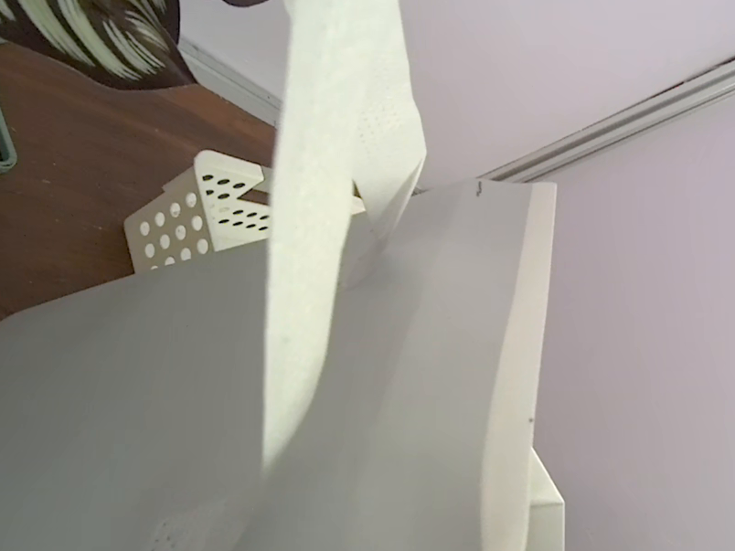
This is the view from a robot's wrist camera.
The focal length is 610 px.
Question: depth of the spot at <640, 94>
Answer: Its depth is about 810 millimetres.

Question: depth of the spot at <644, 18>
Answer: Its depth is about 668 millimetres.

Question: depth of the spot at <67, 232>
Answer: Its depth is about 442 millimetres.

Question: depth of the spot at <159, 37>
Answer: Its depth is about 206 millimetres.

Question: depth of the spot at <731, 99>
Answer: Its depth is about 770 millimetres.

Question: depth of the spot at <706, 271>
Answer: Its depth is about 752 millimetres.

